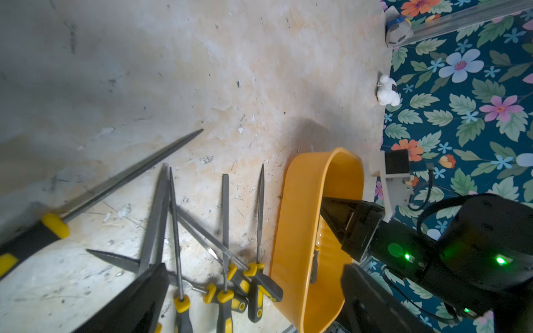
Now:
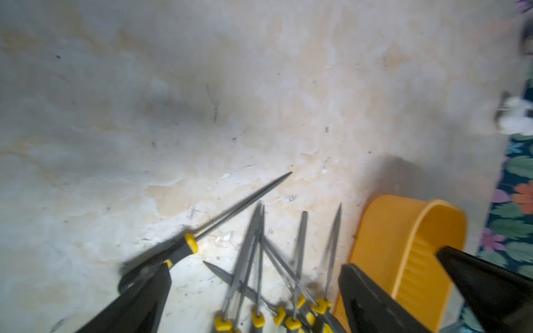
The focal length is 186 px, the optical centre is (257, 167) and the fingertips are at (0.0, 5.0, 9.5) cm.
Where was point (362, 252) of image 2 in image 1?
[287, 209]
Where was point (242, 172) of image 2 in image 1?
[132, 127]
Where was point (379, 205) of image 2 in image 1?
[296, 163]
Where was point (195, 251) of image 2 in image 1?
[64, 237]
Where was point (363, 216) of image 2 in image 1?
[285, 176]
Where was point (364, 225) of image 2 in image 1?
[286, 184]
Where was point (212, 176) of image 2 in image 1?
[83, 131]
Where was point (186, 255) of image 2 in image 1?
[47, 244]
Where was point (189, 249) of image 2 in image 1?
[52, 235]
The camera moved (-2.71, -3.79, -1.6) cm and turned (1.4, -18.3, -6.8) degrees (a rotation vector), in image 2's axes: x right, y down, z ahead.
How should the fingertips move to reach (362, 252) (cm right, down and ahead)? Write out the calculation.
In image 1: (287, 209)
Lens distortion: small, but non-square pixels can throw off triangulation
Depth by eye ≈ 25.2 cm
Right of the camera ≈ 14.2 cm
Down from the camera ≈ 10.7 cm
From the fingertips = (right, down, depth) - fingertips = (14.2, 10.7, 25.2) - (0.0, 5.0, 9.5) = (14.2, 5.7, 15.7) cm
Would closing now pinch that exact spot? no
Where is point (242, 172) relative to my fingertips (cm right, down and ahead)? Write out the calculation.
In image 1: (132, 127)
Lens distortion: small
Without the rotation = (132, 127) rotated by (-1.4, 18.3, 6.8) degrees = (210, 128)
Shift in y = 128 - 172 = -44 px
Pixels from centre = 128 - 167 = -39 px
Depth = (focal length · move down - pixels from centre · move ahead) / shift = (186 · (-3.79) - (-39) · (-1.6)) / (-44) = (-704.94 - 62.4) / (-44) = -767.34 / (-44) = 17.4 cm
Right of the camera = (x - centre x) · depth / focal length = (242 - 257) · 17.4 / 186 = -1.4 cm
Down from the camera = (y - centre y) · depth / focal length = (172 - 167) · 17.4 / 186 = 0.5 cm
From the fingertips = (right, down, depth) - fingertips = (-1.4, 0.5, 17.4) - (0.0, 5.0, 9.5) = (-1.4, -4.5, 7.9) cm
Would closing now pinch that exact spot? no
